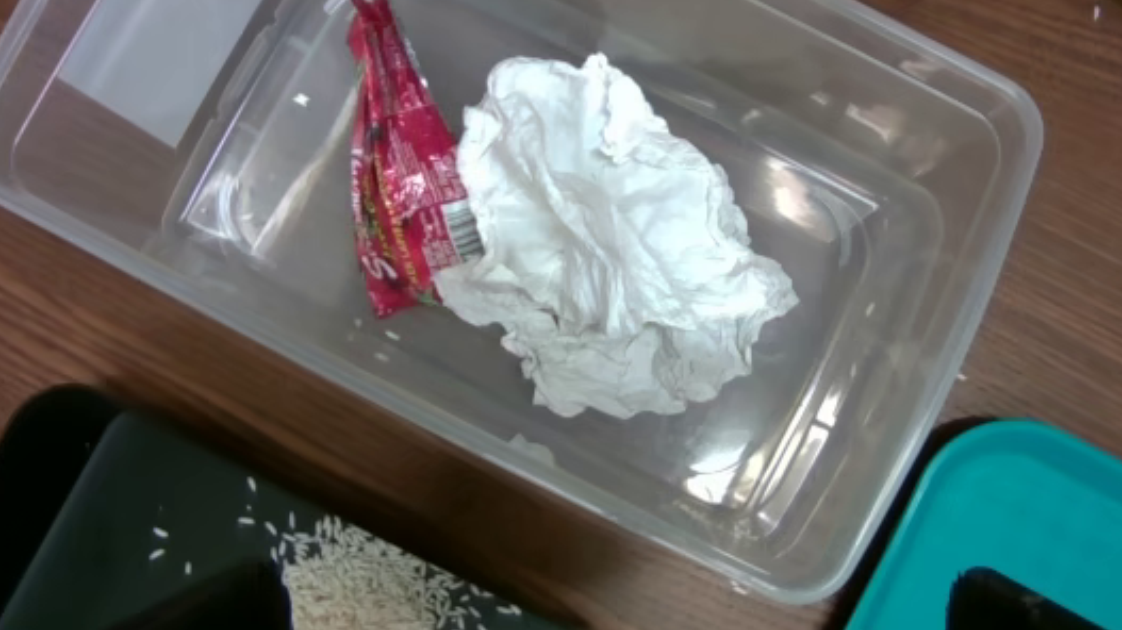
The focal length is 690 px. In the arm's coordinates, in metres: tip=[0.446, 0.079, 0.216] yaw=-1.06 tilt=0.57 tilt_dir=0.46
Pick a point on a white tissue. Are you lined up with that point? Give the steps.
White tissue: at (629, 292)
Spot straight below the gripper: (599, 483)
Error right in the image ≈ 0.011 m
Error up in the image ≈ 0.081 m
Image right, in the arm's axes = (cos(yaw), sin(yaw)) = (cos(-1.06), sin(-1.06)) = (0.489, -0.872)
Image up, in the arm's axes = (-sin(yaw), cos(yaw)) = (0.872, 0.489)
Move = error right × image right + error up × image up = 0.011 × (0.489, -0.872) + 0.081 × (0.872, 0.489) = (0.076, 0.030) m
Goal = tip + move = (0.446, 0.079) + (0.076, 0.030) = (0.522, 0.109) m
Length of the move = √(0.076² + 0.030²) = 0.082 m
Lined up (within 0.02 m)? 0.082 ≥ 0.02, so no
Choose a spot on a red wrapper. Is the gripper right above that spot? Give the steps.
Red wrapper: at (411, 209)
Spot straight below the gripper: (599, 483)
Error right in the image ≈ -0.082 m
Error up in the image ≈ 0.117 m
Image right, in the arm's axes = (cos(yaw), sin(yaw)) = (cos(-1.06), sin(-1.06)) = (0.489, -0.872)
Image up, in the arm's axes = (-sin(yaw), cos(yaw)) = (0.872, 0.489)
Move = error right × image right + error up × image up = -0.082 × (0.489, -0.872) + 0.117 × (0.872, 0.489) = (0.062, 0.129) m
Goal = tip + move = (0.446, 0.079) + (0.062, 0.129) = (0.508, 0.208) m
Length of the move = √(0.062² + 0.129²) = 0.143 m
Lined up (within 0.02 m)? 0.143 ≥ 0.02, so no
